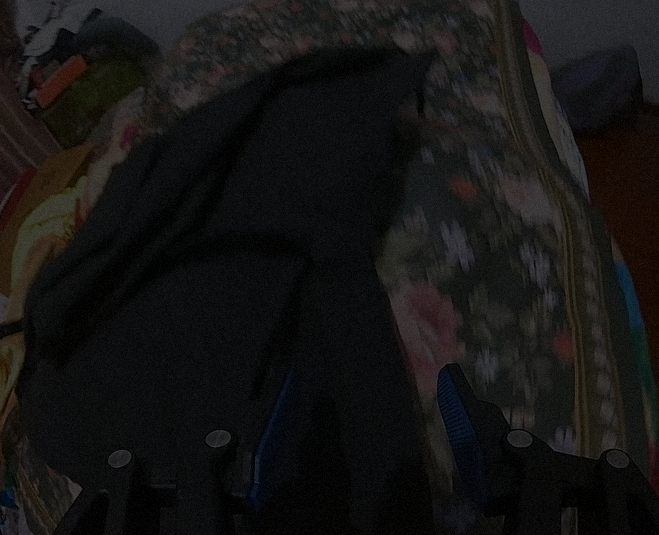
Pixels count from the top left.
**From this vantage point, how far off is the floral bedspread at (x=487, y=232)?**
about 8.0 inches

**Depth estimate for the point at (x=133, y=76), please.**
about 55.4 inches

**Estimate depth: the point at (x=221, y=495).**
about 2.3 inches

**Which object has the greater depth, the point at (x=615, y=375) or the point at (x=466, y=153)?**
the point at (x=466, y=153)

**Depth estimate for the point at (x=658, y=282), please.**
about 25.4 inches

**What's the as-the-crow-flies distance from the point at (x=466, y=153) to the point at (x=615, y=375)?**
about 7.9 inches

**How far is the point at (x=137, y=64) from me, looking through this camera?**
about 55.3 inches

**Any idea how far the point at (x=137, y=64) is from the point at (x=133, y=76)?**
about 3.0 inches

